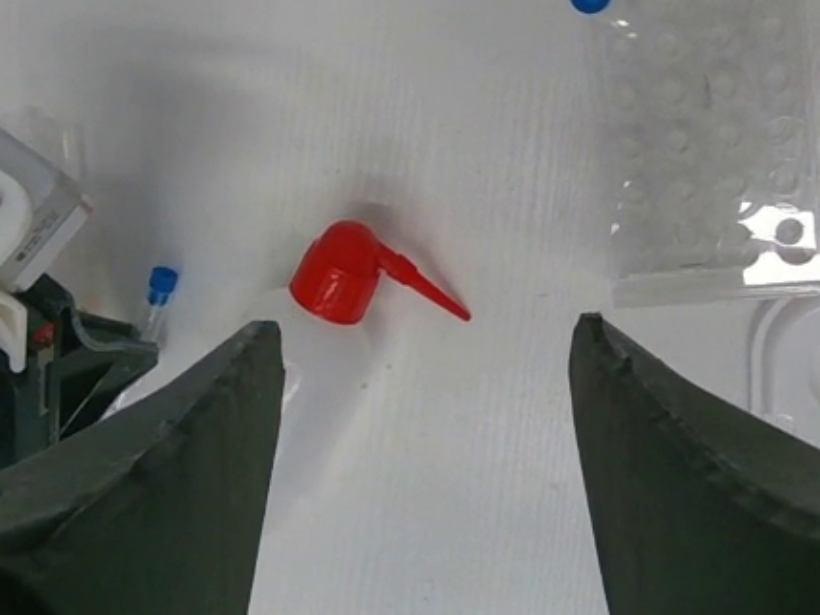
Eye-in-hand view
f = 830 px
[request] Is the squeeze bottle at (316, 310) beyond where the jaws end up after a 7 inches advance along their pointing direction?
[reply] no
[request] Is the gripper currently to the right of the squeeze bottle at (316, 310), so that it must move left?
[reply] yes
